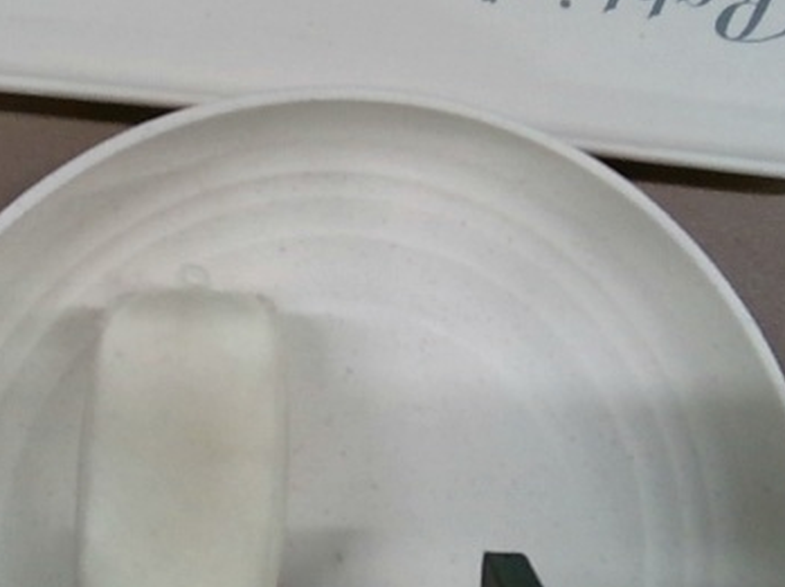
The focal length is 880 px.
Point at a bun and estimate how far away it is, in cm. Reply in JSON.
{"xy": [187, 462], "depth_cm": 15.5}
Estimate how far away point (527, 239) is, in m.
0.193
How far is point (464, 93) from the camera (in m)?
0.204
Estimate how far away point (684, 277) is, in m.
0.184
